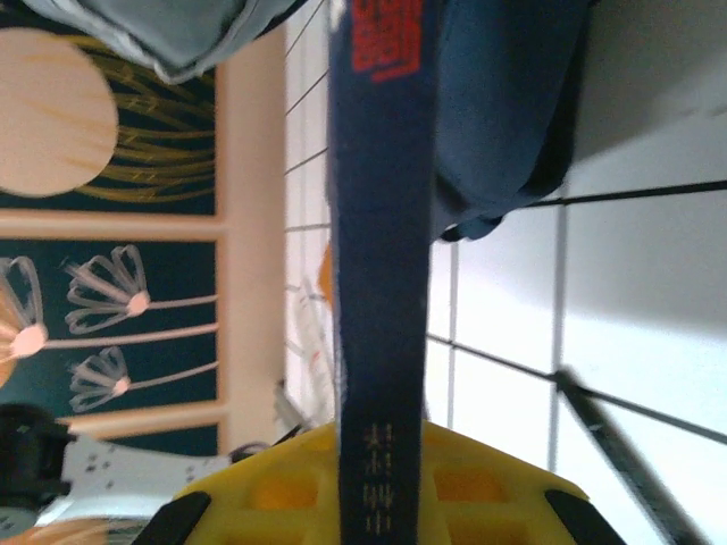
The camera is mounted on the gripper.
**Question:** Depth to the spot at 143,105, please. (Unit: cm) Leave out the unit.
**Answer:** 76.9

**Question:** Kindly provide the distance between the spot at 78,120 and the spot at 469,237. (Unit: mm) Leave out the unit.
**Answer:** 726

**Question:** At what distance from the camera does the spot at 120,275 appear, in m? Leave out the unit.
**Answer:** 0.772

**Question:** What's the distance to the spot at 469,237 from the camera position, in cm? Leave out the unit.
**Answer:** 31.5

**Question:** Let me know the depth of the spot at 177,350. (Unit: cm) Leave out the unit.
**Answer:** 81.7

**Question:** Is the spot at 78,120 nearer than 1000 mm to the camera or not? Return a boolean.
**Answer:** True

